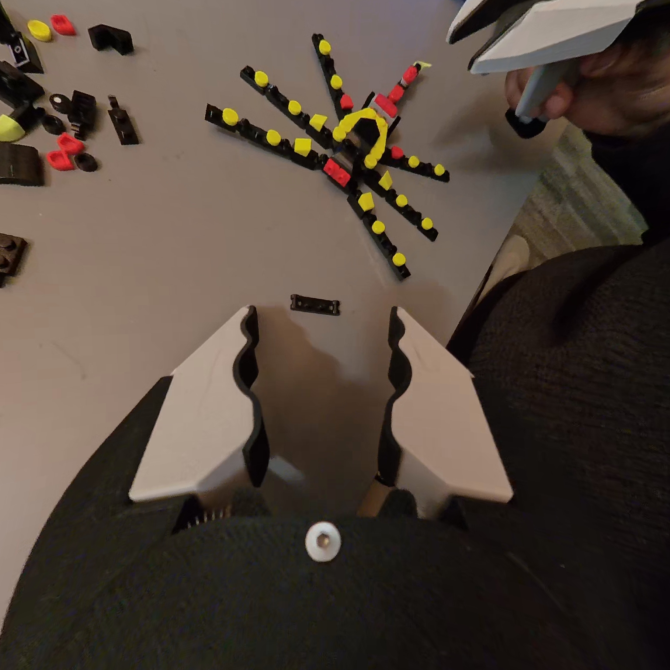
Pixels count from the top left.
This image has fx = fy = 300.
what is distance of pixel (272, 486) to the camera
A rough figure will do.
Relative to the camera, pixel (272, 486) sits at a depth of 14 cm.
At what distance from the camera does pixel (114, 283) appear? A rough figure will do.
Along the camera's viewing axis, pixel (114, 283) is 13 cm out.
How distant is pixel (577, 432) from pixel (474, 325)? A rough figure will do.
A string stretched from pixel (474, 325) to pixel (577, 432) would measure 9 cm.
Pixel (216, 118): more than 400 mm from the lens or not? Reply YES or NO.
NO
